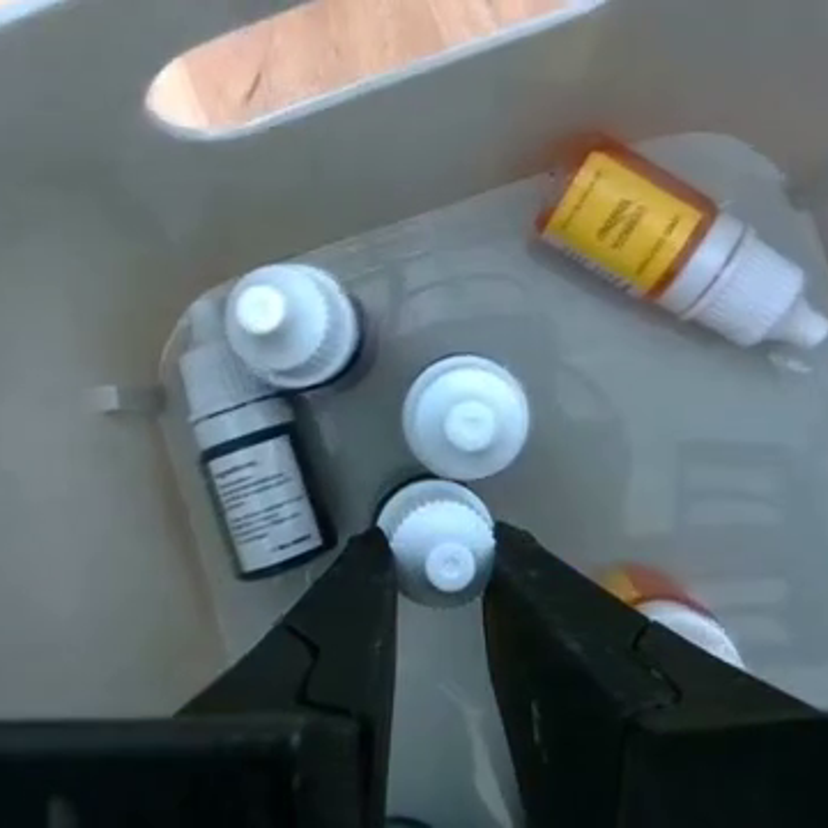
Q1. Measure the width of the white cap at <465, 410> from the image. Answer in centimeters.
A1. ~1.7 centimeters

